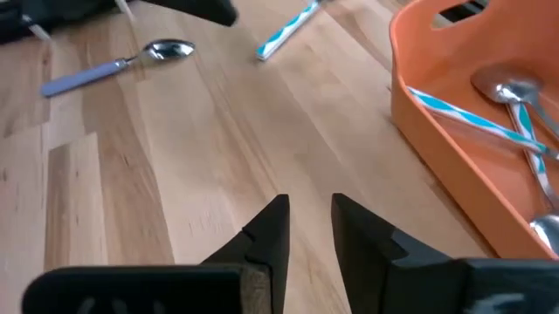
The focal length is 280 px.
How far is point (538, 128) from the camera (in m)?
0.20
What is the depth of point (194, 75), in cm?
28.8
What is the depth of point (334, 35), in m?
0.30
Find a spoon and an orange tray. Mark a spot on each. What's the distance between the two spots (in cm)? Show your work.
Spoon: at (163, 49), depth ≈ 30.2 cm
Orange tray: at (522, 27), depth ≈ 21.2 cm
Gap in the image plane ≈ 31.0 cm
Depth gap = 30.2 - 21.2 = 9.0 cm
Total distance = √(gap in the image plane² + depth gap²) = √(31.0² + 9.0²) = 32.3 cm
